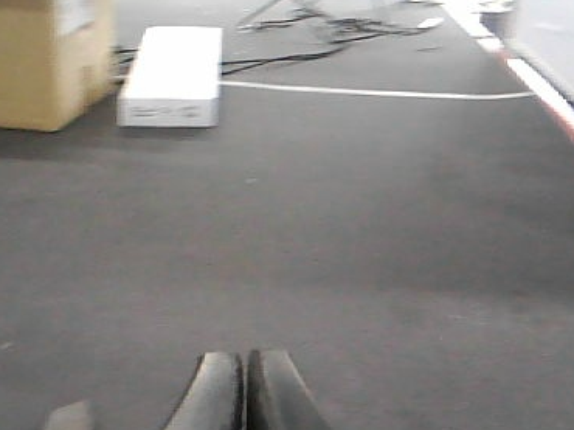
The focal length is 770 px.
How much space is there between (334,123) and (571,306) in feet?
1.906

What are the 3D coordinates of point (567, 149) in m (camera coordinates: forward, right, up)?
(1.131, 0.400, 0.094)

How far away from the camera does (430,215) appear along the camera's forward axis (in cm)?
89.1

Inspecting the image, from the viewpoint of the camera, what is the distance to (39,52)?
41.38 inches

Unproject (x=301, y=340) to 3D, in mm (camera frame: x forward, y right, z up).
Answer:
(632, 12, -104)

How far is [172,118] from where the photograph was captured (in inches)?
45.22

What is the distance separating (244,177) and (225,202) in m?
0.086

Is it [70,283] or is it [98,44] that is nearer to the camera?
[70,283]

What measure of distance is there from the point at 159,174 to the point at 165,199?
0.274ft

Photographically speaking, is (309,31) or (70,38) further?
(309,31)

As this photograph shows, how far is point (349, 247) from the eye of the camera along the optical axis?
79.9cm

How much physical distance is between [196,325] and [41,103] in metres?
0.577

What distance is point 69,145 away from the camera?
1.060m

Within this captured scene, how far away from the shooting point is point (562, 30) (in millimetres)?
1448

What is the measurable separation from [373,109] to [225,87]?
28.5 cm

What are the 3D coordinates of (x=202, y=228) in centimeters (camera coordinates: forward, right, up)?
(82.4, -9.2, -1.5)

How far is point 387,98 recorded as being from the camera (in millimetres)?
1374

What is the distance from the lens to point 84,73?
3.846ft

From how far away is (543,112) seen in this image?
1.308 m

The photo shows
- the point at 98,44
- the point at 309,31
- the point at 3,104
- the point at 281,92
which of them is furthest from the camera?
the point at 309,31

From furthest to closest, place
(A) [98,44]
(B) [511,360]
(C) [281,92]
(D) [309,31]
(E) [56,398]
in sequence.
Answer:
(D) [309,31], (C) [281,92], (A) [98,44], (B) [511,360], (E) [56,398]

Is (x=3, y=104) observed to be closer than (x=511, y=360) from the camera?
No

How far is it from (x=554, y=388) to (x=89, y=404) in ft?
1.132
